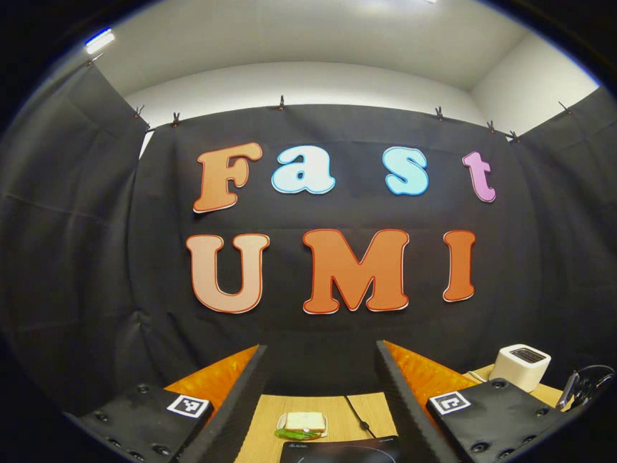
Query: Is it the surface at column 178, row 104 or the surface at column 310, row 286 that's closer to the camera?
Result: the surface at column 310, row 286
Query: Is it the surface at column 292, row 322 or the surface at column 299, row 139 that's closer to the camera?
Result: the surface at column 292, row 322
Query: Is it the surface at column 234, row 336 or the surface at column 229, row 387 that's closer to the camera?
Result: the surface at column 229, row 387
Query: In this picture, how far from the camera is the surface at column 503, row 231 in millimetres?
Result: 687 millimeters
Query: What's the straight distance from the surface at column 310, row 286 over to the surface at column 234, row 336 in millimetres?
Result: 338 millimeters
